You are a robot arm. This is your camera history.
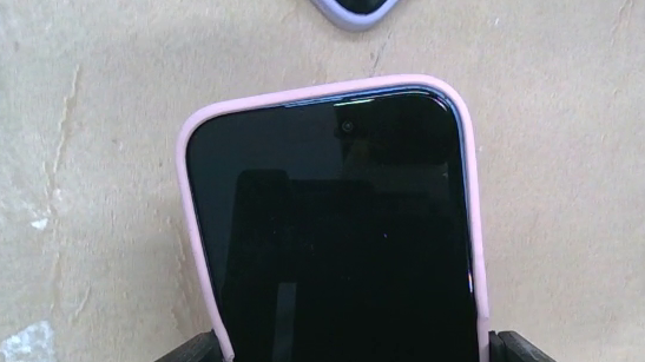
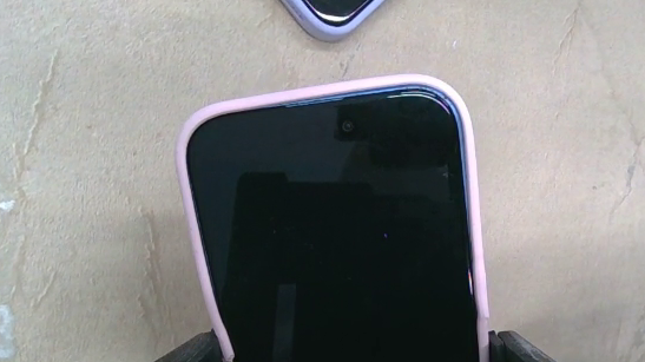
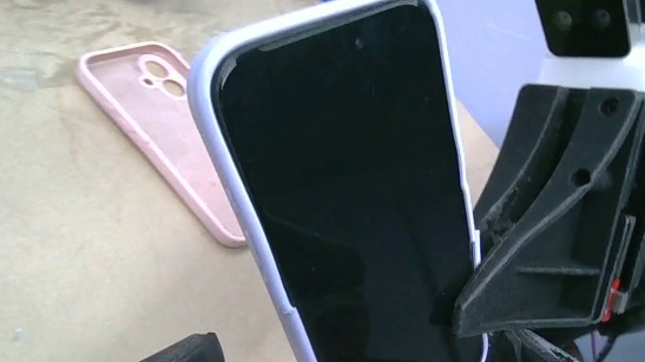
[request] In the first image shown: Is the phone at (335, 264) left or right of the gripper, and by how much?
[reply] 0.006 metres left
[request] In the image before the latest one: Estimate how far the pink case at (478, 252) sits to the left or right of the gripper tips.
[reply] 0.031 metres right
